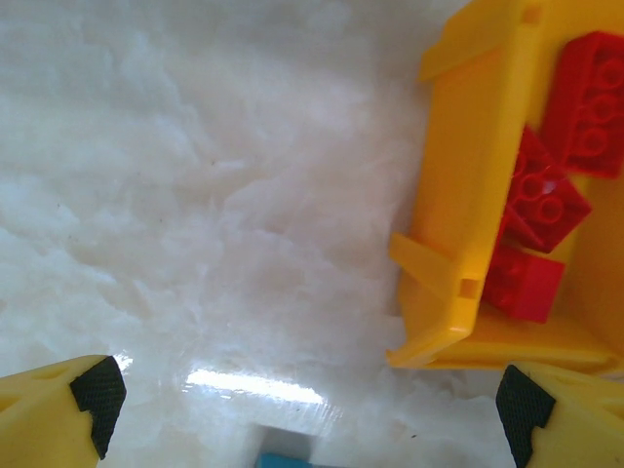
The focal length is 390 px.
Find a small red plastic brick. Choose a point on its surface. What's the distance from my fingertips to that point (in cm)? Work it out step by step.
Where the fingertips would meet: at (308, 377), depth ≈ 9.4 cm
Small red plastic brick: at (581, 132), depth ≈ 18.4 cm
Forward = object depth − fingertip depth = 18.4 − 9.4 = 9.0 cm
Right of the fingertips ≈ 13.3 cm
Down from the fingertips ≈ -8.5 cm
Total distance = √(forward² + right² + down²) = √(9.0² + 13.3² + (-8.5)²) = 18.2 cm
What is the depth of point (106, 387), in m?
0.088
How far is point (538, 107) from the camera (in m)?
0.199
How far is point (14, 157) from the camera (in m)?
0.177
